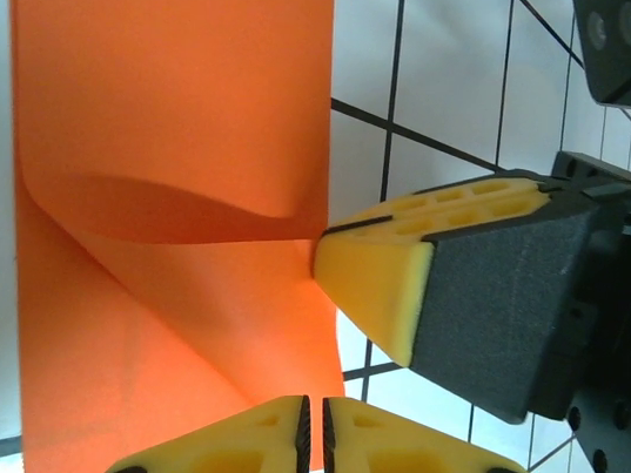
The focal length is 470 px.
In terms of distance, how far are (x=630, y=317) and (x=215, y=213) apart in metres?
0.11

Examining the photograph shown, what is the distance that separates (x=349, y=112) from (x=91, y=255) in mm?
104

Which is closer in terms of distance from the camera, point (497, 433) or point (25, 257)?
point (25, 257)

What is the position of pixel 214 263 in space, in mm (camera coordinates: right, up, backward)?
(-28, -8, -129)

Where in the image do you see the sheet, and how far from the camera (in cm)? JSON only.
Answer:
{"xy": [172, 81], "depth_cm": 12.2}

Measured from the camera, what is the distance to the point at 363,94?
177mm

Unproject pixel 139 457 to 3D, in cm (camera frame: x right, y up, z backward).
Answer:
(-2.6, -3.3, -6.7)

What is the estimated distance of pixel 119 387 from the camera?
11.6 cm

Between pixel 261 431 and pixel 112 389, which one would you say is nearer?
pixel 261 431

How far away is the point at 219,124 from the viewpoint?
133 mm

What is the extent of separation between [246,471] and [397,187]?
0.14 m

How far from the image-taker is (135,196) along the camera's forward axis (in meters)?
0.12

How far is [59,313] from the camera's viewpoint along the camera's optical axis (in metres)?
0.10

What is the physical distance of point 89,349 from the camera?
11.1 centimetres

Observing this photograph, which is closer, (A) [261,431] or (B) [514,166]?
(A) [261,431]

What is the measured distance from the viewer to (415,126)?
0.20 m

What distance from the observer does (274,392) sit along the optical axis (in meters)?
0.15
